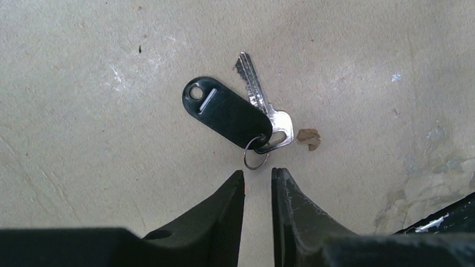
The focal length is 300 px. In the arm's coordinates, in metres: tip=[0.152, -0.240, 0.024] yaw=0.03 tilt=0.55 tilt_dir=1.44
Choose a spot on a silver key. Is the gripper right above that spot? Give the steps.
Silver key: pixel (280, 118)
Spot straight below the gripper: (260, 159)
Gap right in the picture ≈ 0.011 m
Gap up in the picture ≈ 0.024 m
Picture right, in the arm's axes = (cos(yaw), sin(yaw)) = (cos(0.03), sin(0.03)) = (1.000, 0.030)
Picture up, in the arm's axes = (-sin(yaw), cos(yaw)) = (-0.030, 1.000)
Move = gap right × picture right + gap up × picture up = 0.011 × (1.000, 0.030) + 0.024 × (-0.030, 1.000) = (0.010, 0.024) m
Target = tip + move = (0.152, -0.240) + (0.010, 0.024) = (0.162, -0.216) m
Length of the move = √(0.010² + 0.024²) = 0.026 m
Lined up (within 0.02 m)? 0.026 ≥ 0.02, so no
